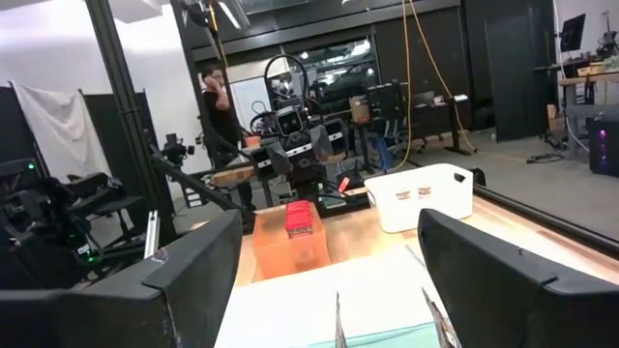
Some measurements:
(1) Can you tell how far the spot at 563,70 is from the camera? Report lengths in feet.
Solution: 11.3
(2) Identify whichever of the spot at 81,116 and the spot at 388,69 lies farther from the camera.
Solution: spot at 388,69
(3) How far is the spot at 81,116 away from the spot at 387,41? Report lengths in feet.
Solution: 11.9
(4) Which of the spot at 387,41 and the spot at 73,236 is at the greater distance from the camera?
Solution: spot at 387,41
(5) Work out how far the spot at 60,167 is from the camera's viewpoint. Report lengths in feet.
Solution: 8.8
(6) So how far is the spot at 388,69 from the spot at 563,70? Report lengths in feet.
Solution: 6.4
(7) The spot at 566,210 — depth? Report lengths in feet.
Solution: 7.4
